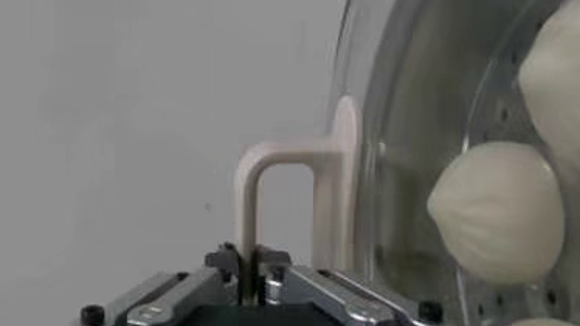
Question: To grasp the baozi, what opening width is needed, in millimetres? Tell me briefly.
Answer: About 62 millimetres across.

